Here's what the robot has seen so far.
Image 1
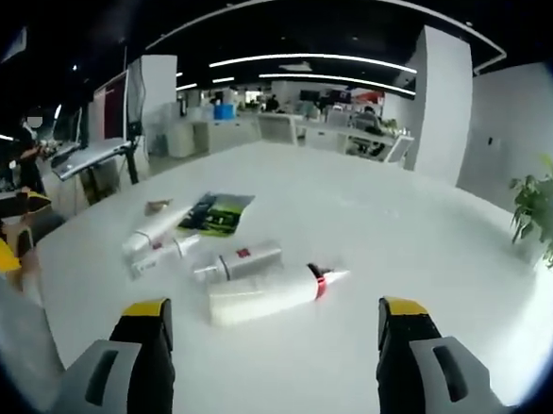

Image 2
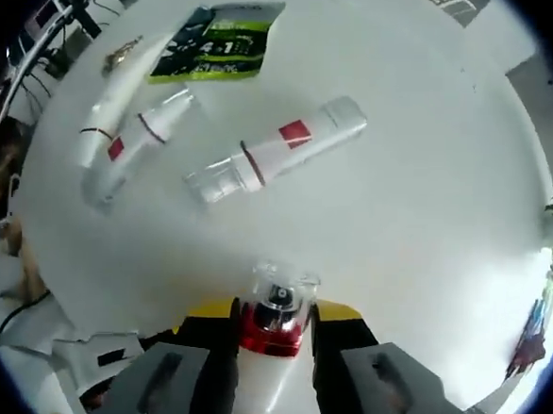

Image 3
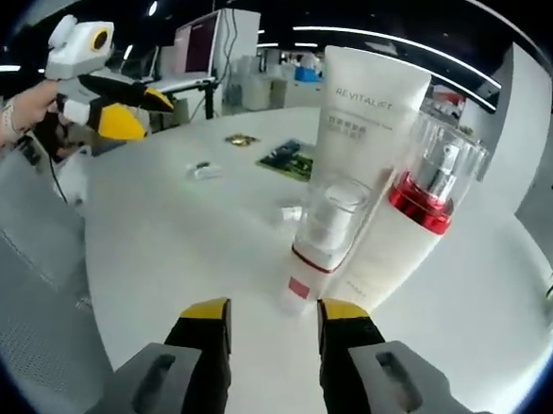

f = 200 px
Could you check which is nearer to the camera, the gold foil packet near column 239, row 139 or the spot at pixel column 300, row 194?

the spot at pixel column 300, row 194

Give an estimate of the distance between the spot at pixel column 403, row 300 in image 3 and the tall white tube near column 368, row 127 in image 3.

~18.2 centimeters

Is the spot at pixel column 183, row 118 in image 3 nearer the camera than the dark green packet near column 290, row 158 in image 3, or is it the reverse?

the dark green packet near column 290, row 158 in image 3

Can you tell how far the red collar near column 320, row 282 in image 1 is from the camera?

~20.9 centimeters

